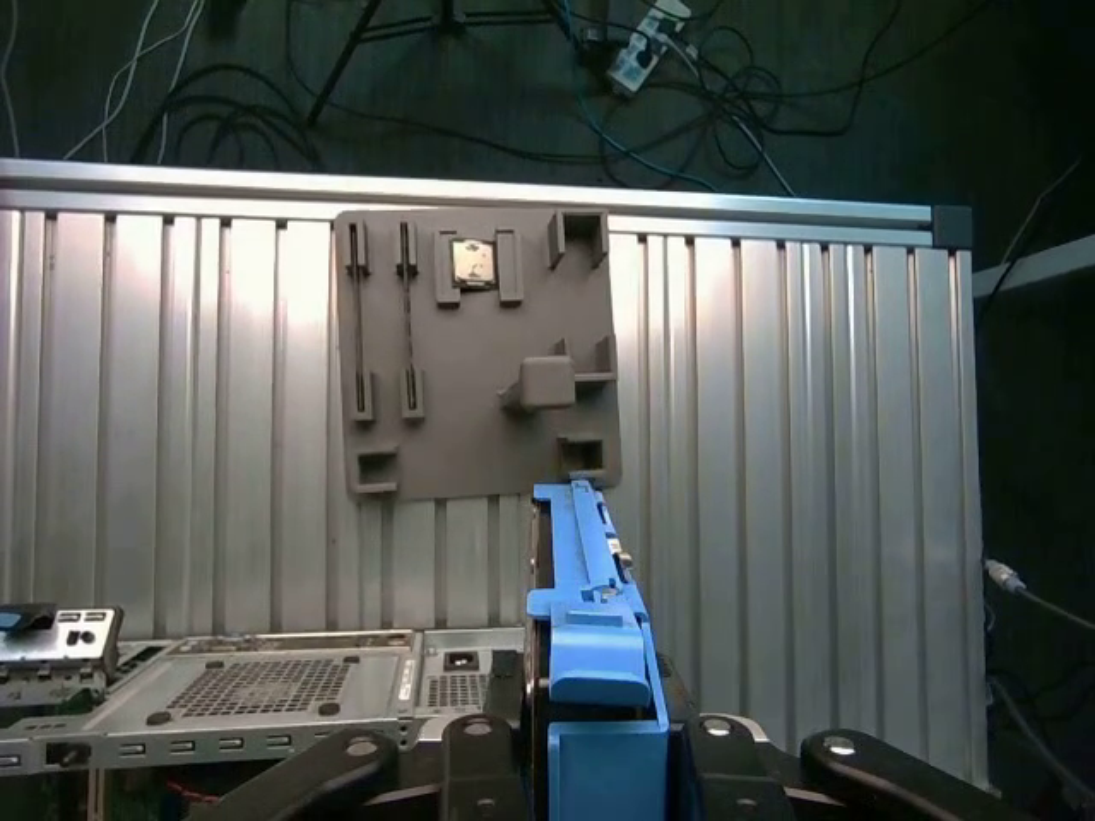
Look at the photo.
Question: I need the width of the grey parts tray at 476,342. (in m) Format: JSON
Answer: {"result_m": 0.200}

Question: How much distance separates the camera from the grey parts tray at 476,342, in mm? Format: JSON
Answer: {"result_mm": 513}

